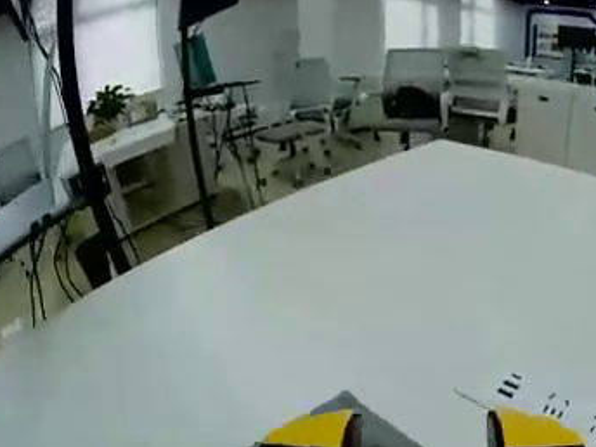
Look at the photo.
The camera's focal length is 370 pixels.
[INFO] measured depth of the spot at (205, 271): 0.48 m.
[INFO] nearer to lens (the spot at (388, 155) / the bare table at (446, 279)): The bare table at (446, 279).
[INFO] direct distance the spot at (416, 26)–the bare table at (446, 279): 5.70 m.
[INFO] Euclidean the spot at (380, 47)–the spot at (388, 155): 1.85 m.
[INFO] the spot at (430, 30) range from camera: 5.01 m.
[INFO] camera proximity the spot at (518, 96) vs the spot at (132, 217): The spot at (518, 96).
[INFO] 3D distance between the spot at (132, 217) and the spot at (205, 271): 2.77 m.
